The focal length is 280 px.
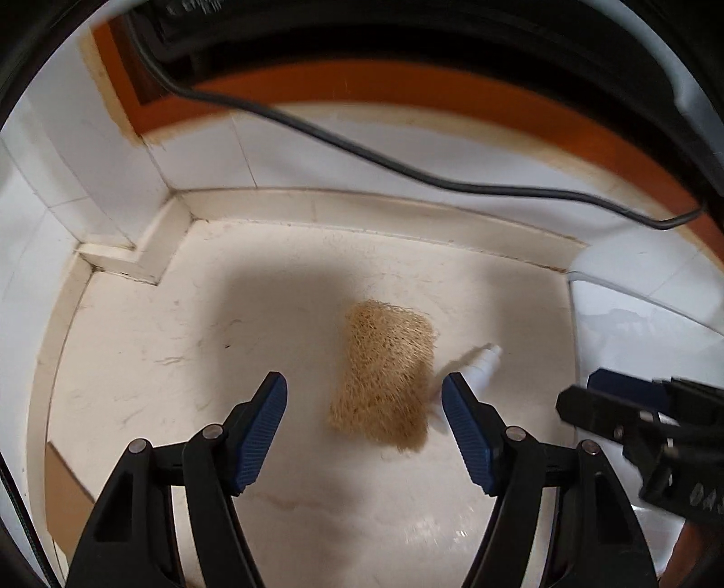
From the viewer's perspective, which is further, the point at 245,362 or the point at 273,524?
the point at 245,362

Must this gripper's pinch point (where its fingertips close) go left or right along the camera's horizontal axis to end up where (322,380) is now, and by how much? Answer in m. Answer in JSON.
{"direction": "left", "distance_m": 0.025}

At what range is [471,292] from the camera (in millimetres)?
204

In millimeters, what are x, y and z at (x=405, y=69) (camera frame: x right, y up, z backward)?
(22, 120, -101)

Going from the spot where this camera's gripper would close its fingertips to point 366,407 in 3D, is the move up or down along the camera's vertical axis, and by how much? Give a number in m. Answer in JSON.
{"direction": "down", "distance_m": 0.027}

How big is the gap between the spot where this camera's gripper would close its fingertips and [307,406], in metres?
0.06

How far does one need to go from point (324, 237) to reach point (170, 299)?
0.15 meters

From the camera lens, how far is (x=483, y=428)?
0.07 meters

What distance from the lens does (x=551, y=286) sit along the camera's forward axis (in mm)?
204

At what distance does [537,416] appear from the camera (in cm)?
16.0

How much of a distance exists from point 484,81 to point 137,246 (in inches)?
11.54

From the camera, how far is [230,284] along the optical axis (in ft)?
0.71

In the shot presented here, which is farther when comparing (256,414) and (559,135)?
(559,135)

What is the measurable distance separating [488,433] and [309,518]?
137 mm

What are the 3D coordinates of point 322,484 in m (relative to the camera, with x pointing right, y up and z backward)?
(-0.024, -0.112, -0.150)

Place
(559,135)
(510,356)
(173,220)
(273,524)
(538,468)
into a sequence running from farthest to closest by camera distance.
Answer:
(173,220)
(510,356)
(273,524)
(559,135)
(538,468)

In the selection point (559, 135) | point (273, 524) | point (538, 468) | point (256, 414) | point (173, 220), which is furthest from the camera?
point (173, 220)

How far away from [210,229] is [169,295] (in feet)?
0.26

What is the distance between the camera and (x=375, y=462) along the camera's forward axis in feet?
0.51

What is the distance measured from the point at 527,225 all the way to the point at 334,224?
158mm

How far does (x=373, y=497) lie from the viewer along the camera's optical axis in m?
0.14

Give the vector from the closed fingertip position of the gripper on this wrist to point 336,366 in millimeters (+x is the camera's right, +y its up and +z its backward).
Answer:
(-16, -5, -54)

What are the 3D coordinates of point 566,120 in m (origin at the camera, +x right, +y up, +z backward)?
(0.113, 0.103, -0.095)

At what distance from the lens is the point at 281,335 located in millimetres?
195

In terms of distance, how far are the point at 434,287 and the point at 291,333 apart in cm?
11.1

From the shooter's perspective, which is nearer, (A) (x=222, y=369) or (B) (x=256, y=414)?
(B) (x=256, y=414)

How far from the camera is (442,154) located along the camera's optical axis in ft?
0.48
